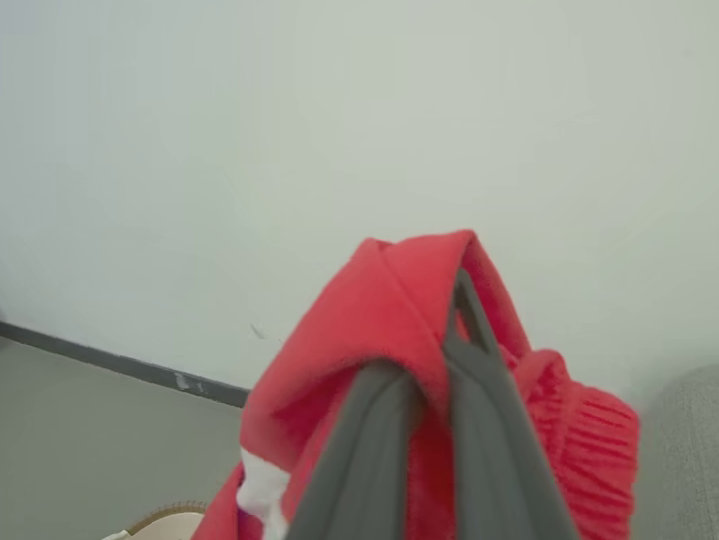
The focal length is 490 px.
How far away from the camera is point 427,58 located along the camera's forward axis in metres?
0.472

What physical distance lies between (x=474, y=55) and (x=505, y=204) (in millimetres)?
152

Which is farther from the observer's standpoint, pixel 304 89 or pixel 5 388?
pixel 5 388

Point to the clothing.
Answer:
(367, 317)

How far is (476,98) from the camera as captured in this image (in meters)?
0.468

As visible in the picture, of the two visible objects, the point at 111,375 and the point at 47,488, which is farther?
the point at 111,375

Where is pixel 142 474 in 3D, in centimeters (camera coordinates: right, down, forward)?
(-33.5, 31.9, 79.6)

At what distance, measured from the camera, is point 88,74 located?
0.686 metres

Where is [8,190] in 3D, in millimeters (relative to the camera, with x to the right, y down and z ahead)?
(-607, -138, 897)

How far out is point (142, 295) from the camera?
0.874 metres

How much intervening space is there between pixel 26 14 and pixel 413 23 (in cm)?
55.9

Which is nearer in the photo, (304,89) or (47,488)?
(304,89)

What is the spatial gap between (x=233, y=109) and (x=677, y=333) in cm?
56.7

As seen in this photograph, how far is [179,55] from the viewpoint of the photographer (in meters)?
0.605

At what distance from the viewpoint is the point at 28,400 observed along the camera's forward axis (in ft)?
3.164

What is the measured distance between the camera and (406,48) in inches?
18.76

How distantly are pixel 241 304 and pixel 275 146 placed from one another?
276 mm

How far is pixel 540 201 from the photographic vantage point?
48.6 centimetres
